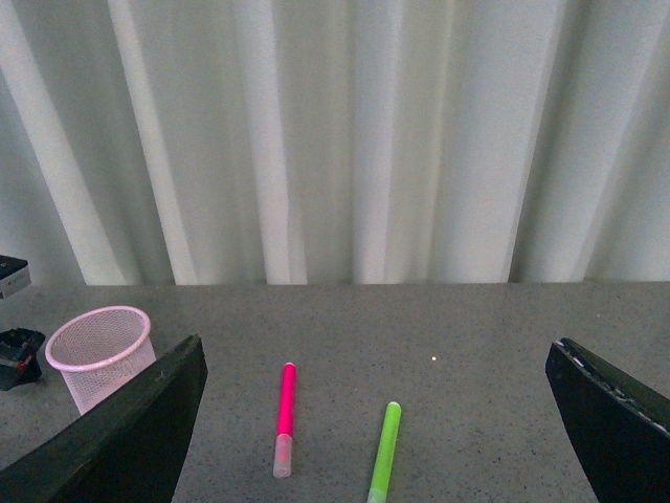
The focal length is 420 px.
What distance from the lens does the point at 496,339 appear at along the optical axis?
1.725 feet

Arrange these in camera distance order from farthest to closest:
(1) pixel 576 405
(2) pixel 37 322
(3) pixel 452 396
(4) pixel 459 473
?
(2) pixel 37 322, (3) pixel 452 396, (4) pixel 459 473, (1) pixel 576 405

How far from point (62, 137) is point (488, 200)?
0.56 metres

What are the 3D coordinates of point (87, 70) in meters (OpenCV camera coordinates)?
(-0.312, -0.234, 0.519)

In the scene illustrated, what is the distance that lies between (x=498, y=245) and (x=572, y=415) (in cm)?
56.0

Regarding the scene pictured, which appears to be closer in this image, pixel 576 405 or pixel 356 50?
pixel 576 405

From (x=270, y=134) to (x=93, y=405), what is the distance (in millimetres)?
356

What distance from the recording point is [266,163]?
21.82 inches

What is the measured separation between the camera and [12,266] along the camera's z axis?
43.3 cm

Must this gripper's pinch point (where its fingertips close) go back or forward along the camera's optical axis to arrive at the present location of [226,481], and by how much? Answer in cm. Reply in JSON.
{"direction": "forward", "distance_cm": 26.9}

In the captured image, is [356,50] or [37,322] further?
[37,322]

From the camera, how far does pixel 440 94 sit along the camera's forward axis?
0.54m

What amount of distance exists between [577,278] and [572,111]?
25.5cm

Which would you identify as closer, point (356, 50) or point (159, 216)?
point (356, 50)

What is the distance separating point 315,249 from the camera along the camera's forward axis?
0.65m

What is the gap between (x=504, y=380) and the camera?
0.47m

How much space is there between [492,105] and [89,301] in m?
0.62

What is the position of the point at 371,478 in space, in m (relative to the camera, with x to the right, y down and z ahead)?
(0.032, 0.197, 0.369)

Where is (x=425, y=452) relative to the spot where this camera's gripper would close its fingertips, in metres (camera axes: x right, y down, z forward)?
(0.077, 0.161, 0.290)

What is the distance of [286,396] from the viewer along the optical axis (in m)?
0.44

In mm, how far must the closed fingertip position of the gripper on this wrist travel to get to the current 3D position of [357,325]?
461

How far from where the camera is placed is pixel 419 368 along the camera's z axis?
1.590ft

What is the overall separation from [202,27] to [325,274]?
15.15 inches

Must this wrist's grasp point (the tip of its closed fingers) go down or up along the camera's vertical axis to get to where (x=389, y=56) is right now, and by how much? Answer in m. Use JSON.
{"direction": "up", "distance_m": 0.258}

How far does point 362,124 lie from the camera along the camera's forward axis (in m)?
0.55

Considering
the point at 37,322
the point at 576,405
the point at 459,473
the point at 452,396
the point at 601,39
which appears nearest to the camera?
the point at 576,405

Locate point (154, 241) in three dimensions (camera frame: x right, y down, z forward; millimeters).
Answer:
(-291, -25, 669)
